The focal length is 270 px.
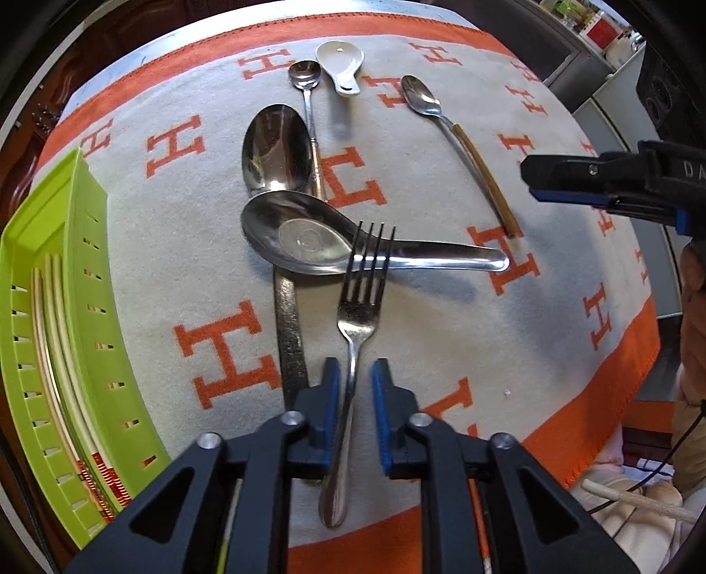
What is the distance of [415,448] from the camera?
69mm

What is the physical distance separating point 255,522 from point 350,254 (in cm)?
11.8

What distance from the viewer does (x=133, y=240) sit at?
123 millimetres

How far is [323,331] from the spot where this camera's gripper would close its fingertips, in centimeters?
2.3

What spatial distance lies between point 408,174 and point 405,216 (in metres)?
0.030

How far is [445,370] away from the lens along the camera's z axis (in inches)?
5.32

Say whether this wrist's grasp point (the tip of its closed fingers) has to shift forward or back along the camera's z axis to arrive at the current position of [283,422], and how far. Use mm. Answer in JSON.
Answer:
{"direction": "back", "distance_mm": 55}

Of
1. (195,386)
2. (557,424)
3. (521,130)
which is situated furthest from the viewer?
(521,130)

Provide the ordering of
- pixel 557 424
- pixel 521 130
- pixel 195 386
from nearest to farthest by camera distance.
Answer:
pixel 195 386 → pixel 557 424 → pixel 521 130

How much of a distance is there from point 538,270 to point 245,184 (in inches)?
7.73

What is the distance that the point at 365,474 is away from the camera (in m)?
0.121

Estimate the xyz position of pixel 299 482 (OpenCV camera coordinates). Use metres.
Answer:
(-0.027, 0.095, 0.116)

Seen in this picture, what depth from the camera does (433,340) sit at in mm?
137

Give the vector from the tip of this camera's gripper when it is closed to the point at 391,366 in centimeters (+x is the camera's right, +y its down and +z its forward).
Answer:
(2.0, -0.2, 0.2)

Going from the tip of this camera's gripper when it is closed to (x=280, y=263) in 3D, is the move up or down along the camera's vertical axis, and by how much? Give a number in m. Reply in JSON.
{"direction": "up", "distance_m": 0.051}

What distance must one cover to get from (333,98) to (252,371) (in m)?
0.186

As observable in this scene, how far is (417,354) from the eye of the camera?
13.5 cm

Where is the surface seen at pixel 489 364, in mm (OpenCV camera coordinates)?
(79, 37, 139)

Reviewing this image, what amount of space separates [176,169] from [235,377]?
13.4 cm

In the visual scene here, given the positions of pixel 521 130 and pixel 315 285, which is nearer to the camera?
pixel 315 285

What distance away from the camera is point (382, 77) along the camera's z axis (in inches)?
6.57

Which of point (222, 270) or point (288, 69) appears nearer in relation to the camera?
point (222, 270)

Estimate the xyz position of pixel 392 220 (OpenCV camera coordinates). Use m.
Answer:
(0.023, -0.044, 0.145)

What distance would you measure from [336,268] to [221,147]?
0.370 ft

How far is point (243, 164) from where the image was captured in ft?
0.414

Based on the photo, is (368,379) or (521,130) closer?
(368,379)

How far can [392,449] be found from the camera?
0.069m
